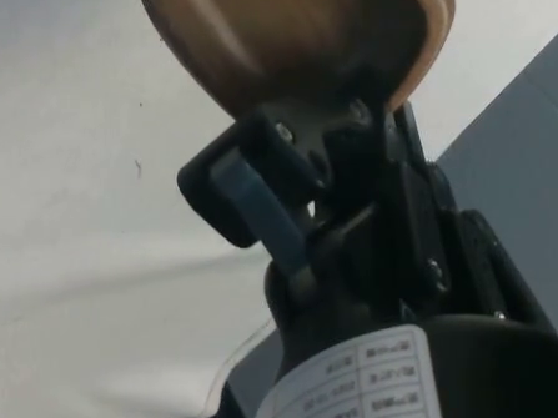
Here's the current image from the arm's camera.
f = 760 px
1. Who is nearer to the camera, point 491,181 or point 120,236? Answer in a sentence.
Of point 491,181 and point 120,236, the lower depth value goes to point 120,236.
2. Give me the range from the camera to point 151,210. (Unit: centimeters) Round it. Answer in a sentence.
Seen from the camera, point 151,210 lies at a depth of 45 centimetres.
3. What depth would a depth sensor at the camera report for point 44,20, in centimeters? Round it. Answer in a sentence.
The camera sees point 44,20 at a depth of 31 centimetres.
4. Tell me how far into the scene point 121,120 sits, measured from the camera. (Unit: centimeters) Round it. Answer in a sentence.
The depth of point 121,120 is 38 centimetres.
